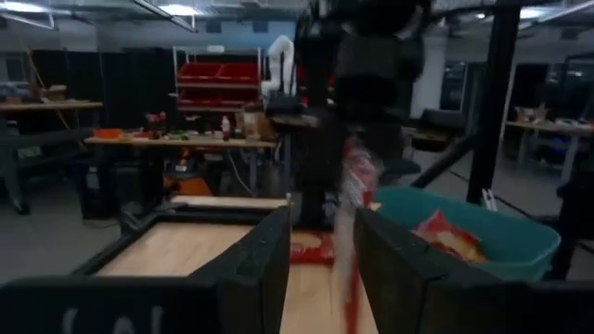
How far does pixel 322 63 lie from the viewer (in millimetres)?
592

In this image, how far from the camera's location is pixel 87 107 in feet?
11.880

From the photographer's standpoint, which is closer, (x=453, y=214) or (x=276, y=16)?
(x=453, y=214)

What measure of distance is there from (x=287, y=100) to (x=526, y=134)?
16.278 ft

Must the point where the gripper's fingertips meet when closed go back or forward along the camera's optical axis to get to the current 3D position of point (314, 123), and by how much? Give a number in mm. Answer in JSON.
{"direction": "forward", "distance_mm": 184}

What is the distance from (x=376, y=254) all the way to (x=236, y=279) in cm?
4.2

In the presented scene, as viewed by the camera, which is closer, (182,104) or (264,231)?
(264,231)

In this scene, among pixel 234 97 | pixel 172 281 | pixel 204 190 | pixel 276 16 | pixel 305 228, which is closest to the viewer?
pixel 172 281

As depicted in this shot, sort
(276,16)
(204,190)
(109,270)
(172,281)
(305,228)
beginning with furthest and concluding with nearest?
(276,16) > (204,190) > (305,228) > (109,270) > (172,281)

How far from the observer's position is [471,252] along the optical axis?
0.455 m

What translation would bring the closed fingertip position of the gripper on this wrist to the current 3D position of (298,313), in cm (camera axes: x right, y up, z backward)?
(-1.1, -17.8, -30.1)

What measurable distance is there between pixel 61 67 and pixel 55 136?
1.654 metres

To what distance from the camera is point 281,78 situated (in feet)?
8.322

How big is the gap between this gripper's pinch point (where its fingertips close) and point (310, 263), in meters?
0.450

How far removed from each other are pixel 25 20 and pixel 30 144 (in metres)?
3.016

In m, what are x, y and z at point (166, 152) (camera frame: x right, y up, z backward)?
(-1.316, 0.170, -2.978)

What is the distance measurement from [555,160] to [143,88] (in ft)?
18.425

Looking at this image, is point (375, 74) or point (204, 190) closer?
point (375, 74)

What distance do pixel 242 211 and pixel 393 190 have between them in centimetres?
35.9

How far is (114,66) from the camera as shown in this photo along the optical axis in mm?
4079

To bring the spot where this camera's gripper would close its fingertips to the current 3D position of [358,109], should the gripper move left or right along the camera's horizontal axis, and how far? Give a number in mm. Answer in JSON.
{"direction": "right", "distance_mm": 44}

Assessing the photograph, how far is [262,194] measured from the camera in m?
3.173

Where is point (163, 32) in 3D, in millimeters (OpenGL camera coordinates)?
(-2147, 2174, -4737)

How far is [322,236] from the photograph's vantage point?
0.618 meters

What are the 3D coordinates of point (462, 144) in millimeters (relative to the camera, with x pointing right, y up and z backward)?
(346, 54, -632)

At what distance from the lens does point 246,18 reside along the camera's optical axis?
4703 mm

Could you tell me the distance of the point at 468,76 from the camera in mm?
4356
